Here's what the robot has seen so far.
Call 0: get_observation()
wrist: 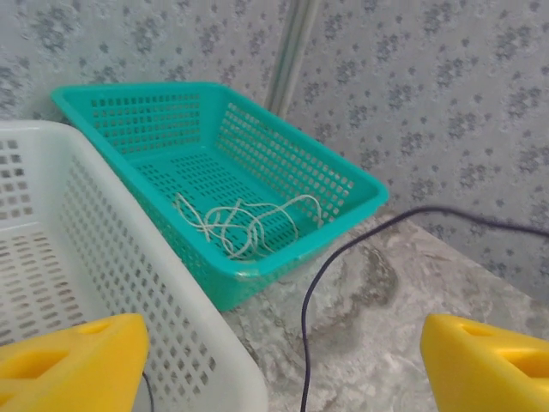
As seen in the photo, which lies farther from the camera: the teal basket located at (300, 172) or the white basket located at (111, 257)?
The teal basket.
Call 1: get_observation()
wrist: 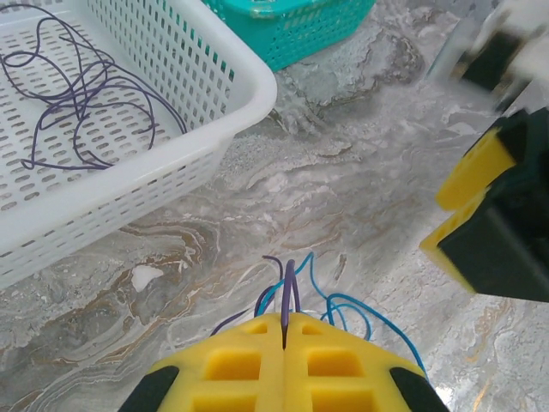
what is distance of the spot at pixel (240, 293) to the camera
246 millimeters.
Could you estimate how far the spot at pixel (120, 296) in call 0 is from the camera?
265 millimeters.
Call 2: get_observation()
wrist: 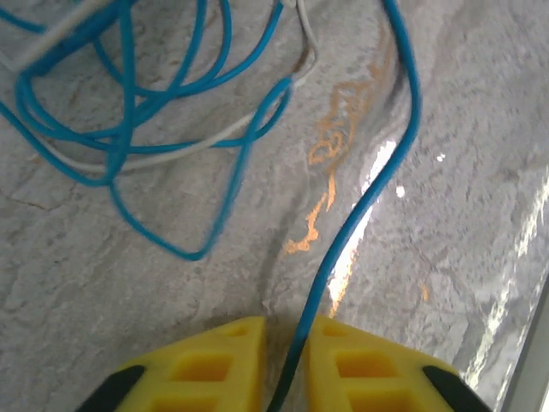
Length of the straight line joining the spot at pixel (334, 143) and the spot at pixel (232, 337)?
59 millimeters.
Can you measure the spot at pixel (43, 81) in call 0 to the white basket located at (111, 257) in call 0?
273 millimeters.
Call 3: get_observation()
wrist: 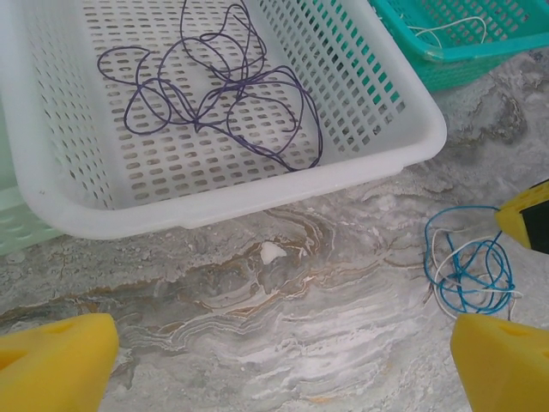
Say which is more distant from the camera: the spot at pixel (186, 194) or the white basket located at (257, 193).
The spot at pixel (186, 194).
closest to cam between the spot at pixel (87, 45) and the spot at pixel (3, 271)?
The spot at pixel (3, 271).
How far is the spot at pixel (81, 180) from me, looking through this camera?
189 millimeters.
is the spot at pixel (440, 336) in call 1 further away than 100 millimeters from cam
Yep.
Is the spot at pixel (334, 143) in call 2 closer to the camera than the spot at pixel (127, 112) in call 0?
Yep.
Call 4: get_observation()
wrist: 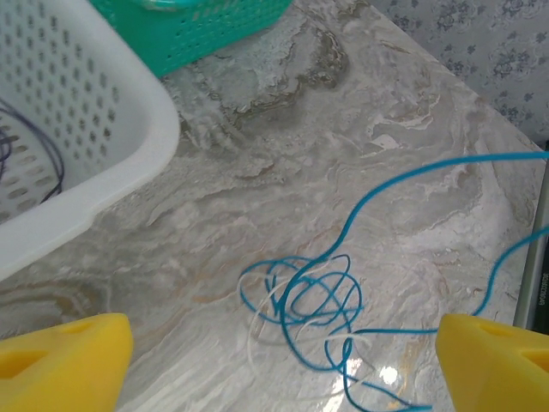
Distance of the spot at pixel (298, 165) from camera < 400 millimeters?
Yep.
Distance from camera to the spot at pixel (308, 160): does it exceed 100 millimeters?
Yep.
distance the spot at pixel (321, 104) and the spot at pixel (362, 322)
221 millimeters.
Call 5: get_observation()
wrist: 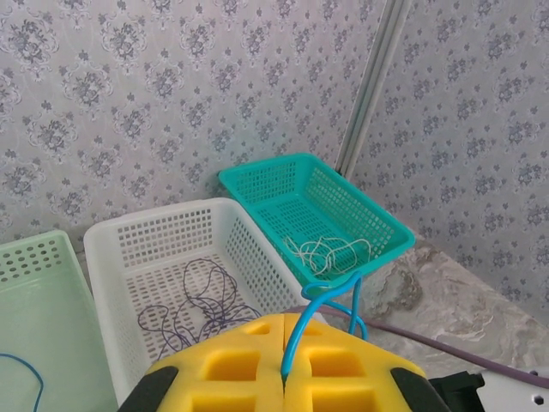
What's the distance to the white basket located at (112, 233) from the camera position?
547 millimeters.
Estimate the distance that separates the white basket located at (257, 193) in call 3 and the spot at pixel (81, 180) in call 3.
102 millimeters.
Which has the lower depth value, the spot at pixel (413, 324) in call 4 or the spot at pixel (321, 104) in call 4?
The spot at pixel (413, 324) in call 4.
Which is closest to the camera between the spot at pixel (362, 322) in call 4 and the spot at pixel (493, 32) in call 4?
The spot at pixel (362, 322) in call 4.
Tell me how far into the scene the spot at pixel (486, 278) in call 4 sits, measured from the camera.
330 millimeters.
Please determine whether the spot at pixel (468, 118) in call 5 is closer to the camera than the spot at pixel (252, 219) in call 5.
Nope.
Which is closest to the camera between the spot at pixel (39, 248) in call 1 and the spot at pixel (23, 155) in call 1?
The spot at pixel (39, 248) in call 1.
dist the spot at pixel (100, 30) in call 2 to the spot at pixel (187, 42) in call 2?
22 millimeters.
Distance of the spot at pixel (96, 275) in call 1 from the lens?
236 millimeters.
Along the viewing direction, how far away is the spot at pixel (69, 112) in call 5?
489 millimeters.
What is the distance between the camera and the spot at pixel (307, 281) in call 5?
523 millimeters.
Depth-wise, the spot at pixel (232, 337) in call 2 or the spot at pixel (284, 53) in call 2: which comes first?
The spot at pixel (232, 337) in call 2.
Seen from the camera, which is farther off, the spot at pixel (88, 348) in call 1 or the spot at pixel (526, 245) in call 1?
The spot at pixel (88, 348) in call 1.
